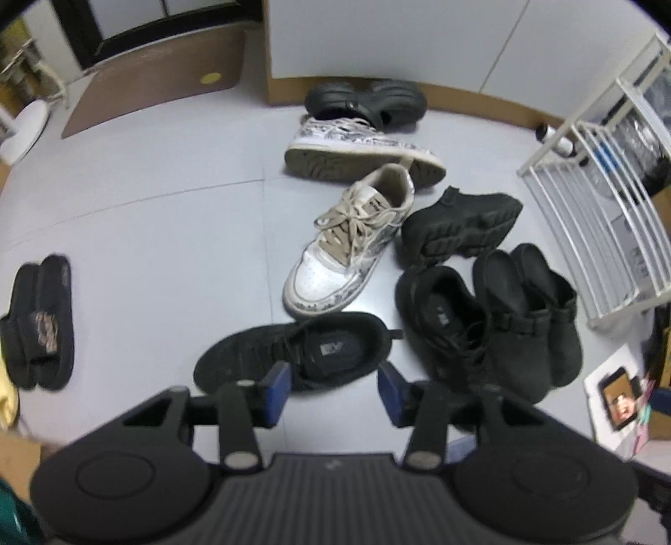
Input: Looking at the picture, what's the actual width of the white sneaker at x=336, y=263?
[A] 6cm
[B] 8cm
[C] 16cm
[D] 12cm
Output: D
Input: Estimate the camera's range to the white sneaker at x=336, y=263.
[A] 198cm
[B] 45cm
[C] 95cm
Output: B
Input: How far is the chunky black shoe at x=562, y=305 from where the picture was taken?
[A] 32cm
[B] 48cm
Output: B
